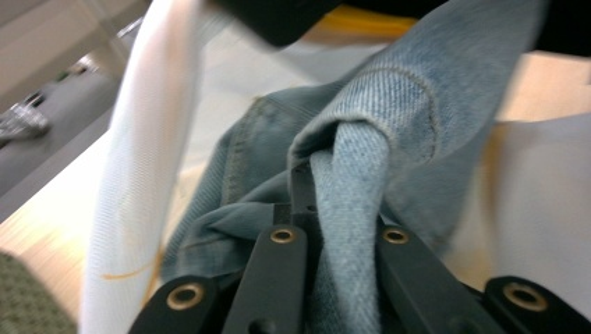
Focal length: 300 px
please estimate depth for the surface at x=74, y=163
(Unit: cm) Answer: 43.3 cm
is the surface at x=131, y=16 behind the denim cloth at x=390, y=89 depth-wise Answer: yes
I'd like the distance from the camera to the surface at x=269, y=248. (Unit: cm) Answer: 7.0 cm
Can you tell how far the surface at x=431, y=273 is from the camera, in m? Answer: 0.061 m
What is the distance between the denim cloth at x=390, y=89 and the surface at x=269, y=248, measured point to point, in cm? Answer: 5.3 cm
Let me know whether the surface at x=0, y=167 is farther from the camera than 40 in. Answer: yes
